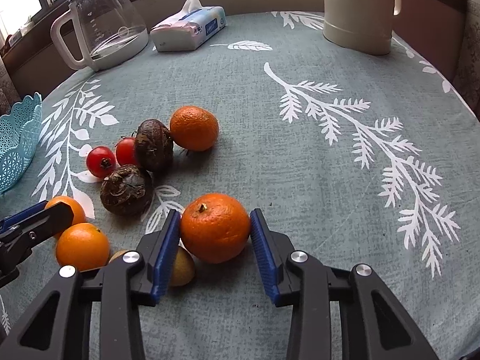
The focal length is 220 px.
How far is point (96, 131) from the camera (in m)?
0.24
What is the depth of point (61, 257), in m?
0.11
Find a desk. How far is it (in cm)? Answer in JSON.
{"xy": [325, 173], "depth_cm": 14.3}
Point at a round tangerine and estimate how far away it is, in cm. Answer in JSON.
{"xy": [214, 227], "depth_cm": 10.5}
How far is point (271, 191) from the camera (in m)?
0.15
